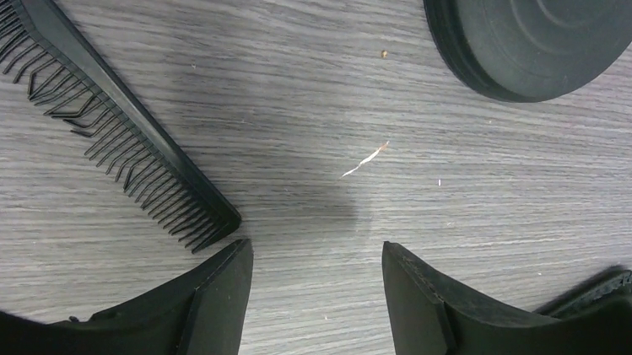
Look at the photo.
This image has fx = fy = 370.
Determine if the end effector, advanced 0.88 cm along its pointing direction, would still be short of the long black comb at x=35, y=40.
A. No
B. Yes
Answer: B.
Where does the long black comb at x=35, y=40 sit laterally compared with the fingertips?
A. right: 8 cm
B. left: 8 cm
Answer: B.
